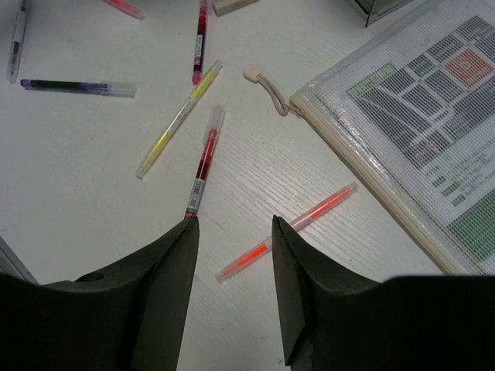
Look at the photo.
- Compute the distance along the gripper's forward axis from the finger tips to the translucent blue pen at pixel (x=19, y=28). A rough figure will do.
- Roughly 32 cm.
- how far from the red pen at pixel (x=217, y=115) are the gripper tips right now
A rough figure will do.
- About 19 cm from the red pen at pixel (x=217, y=115).
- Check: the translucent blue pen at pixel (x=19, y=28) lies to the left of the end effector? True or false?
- true
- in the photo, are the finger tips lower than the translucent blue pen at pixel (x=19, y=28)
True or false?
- True.
